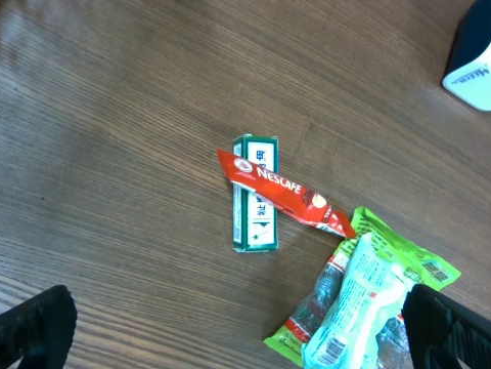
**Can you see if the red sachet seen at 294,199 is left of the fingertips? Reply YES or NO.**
NO

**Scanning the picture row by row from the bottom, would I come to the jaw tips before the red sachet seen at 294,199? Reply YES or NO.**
YES

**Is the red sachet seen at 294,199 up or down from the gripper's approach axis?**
down

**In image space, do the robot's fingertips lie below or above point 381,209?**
below

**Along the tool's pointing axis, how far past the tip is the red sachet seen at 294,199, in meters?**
0.178

